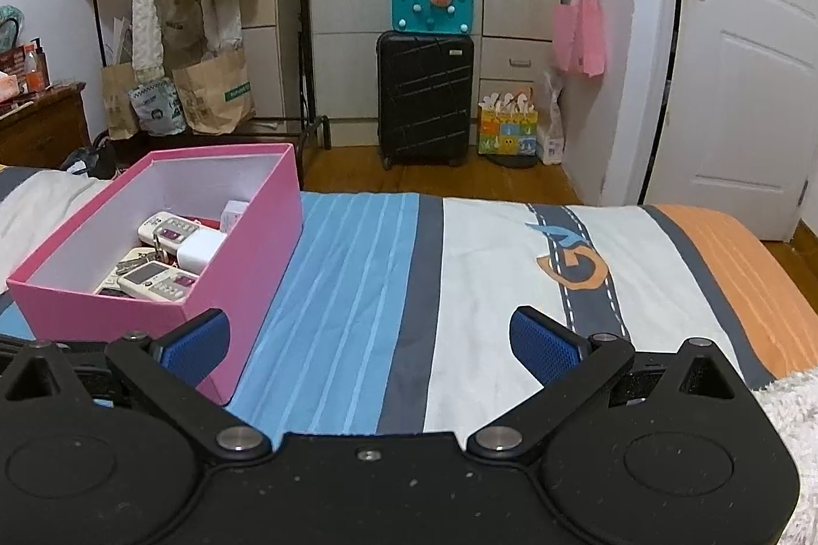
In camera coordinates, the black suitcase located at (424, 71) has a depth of 1.514 meters.
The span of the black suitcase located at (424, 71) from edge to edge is 0.344 meters.
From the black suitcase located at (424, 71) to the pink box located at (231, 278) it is 1.361 meters.
